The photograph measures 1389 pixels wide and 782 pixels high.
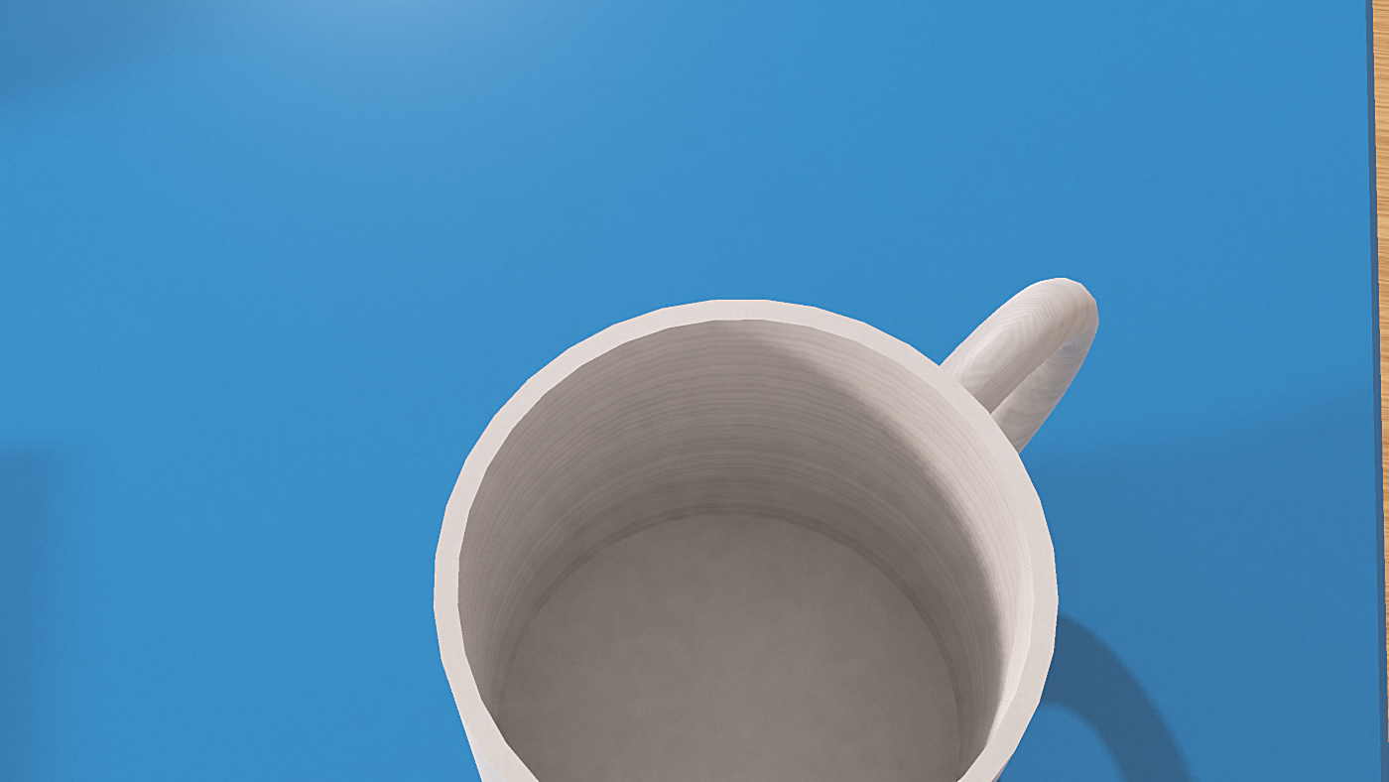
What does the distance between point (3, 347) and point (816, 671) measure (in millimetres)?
150

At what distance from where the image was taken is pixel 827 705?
332mm

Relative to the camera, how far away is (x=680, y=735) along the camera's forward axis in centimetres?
32.9

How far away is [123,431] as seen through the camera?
354mm

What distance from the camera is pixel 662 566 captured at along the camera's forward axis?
0.341 metres

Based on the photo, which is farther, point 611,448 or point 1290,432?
point 1290,432

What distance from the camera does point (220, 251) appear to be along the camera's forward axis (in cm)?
36.8

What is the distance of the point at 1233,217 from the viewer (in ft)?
1.226

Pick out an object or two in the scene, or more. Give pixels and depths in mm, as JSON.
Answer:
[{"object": "mug", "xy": [760, 550], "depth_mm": 342}]

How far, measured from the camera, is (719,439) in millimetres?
315

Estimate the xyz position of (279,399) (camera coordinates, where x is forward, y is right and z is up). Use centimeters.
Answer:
(35.7, -7.1, -0.1)

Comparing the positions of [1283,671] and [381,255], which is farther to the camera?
[381,255]

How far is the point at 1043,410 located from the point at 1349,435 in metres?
0.066

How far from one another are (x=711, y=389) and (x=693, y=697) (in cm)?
5.9

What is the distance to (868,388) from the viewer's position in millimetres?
287

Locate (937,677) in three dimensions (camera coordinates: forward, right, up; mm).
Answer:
(334, 39, -46)

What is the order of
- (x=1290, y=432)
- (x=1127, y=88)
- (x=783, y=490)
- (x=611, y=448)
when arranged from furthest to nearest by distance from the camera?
(x=1127, y=88) > (x=1290, y=432) > (x=783, y=490) > (x=611, y=448)
